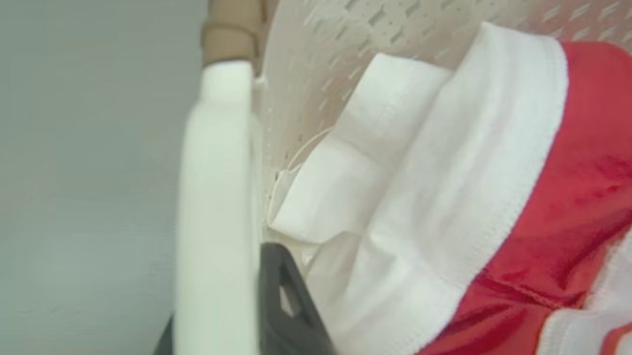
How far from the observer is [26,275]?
9.65 inches

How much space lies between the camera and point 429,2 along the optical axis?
0.198 meters

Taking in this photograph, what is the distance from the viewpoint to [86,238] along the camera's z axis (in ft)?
0.824

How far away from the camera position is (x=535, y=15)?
20.9 centimetres

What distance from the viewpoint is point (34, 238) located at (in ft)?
0.820
